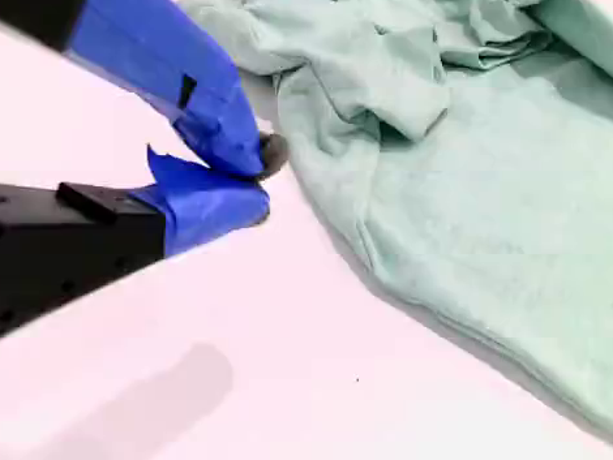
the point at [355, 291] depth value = 213 mm
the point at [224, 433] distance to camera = 170 mm
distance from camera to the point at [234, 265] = 221 mm
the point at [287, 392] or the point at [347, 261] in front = the point at [287, 392]
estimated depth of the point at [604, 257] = 220 mm
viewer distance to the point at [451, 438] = 171 mm
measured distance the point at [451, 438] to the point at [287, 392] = 51 mm
